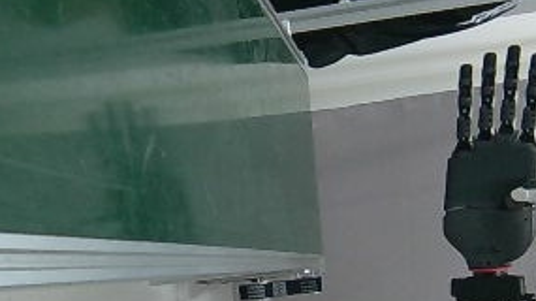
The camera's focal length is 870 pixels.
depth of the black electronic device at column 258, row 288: 118.2 centimetres
